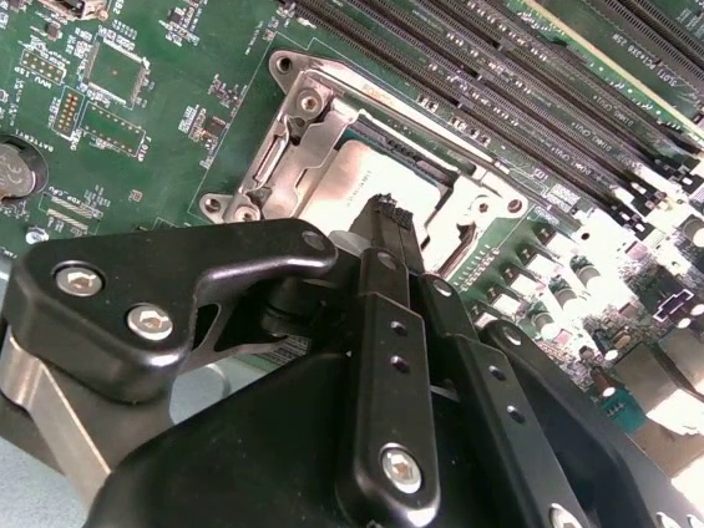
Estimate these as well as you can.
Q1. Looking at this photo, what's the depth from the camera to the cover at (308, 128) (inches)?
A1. Depth: 6.2 in.

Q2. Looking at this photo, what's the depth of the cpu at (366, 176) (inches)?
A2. Depth: 6.5 in.

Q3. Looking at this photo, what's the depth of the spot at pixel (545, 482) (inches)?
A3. Depth: 2.9 in.

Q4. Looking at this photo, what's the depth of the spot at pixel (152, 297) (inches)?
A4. Depth: 3.0 in.

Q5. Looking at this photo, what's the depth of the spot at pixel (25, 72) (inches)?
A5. Depth: 6.1 in.

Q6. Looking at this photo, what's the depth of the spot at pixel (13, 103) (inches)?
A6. Depth: 6.3 in.

